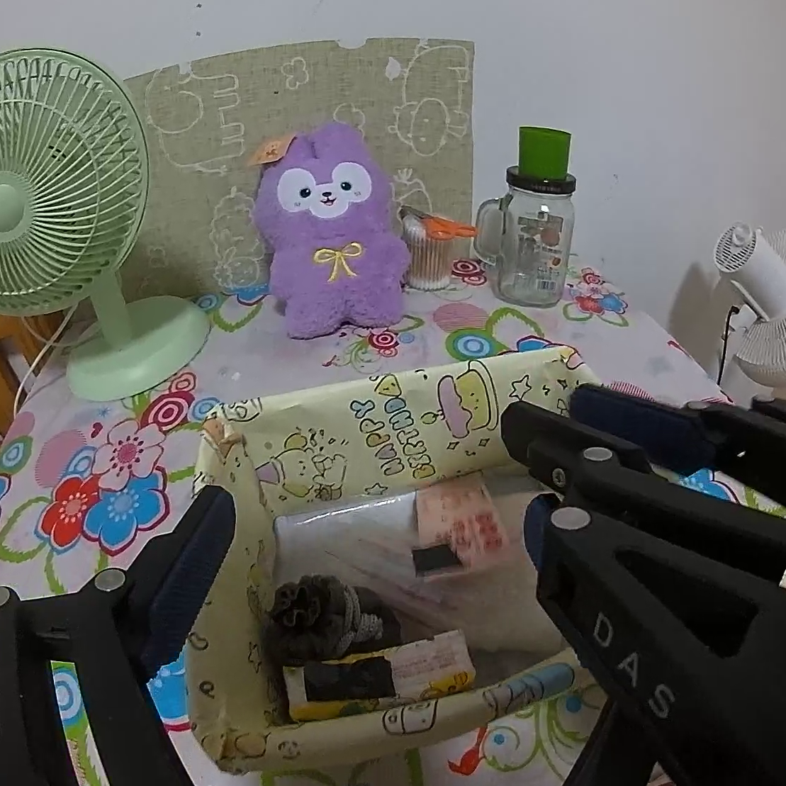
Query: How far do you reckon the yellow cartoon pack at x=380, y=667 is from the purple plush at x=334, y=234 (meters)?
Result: 0.348 m
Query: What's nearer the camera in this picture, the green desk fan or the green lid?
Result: the green desk fan
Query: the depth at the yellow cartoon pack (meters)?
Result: 0.137 m
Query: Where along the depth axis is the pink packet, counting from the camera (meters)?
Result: 0.209 m
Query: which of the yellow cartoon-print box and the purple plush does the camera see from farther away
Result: the purple plush
